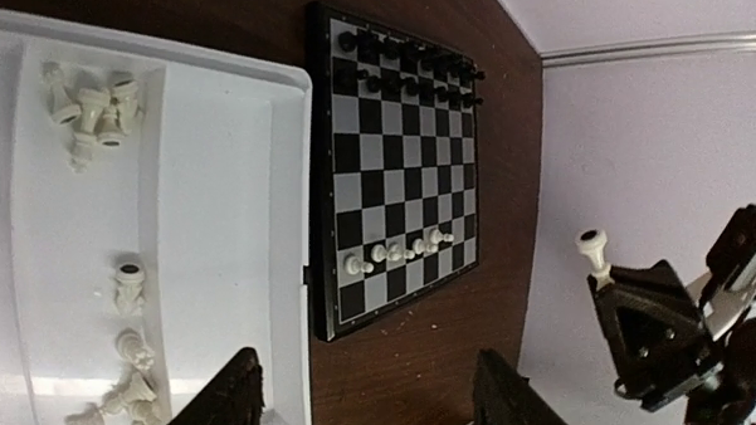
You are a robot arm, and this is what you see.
Along the viewing direction, how far away is the board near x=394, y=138? -> 40.1 cm.
How much should the hand move in the plane at right angles to the fingers to point right at the white pawn near x=67, y=108? -> 15.8 cm to the left and 3.2 cm up.
fingertips—the white tray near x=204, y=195 distance? -> 20.2 cm.
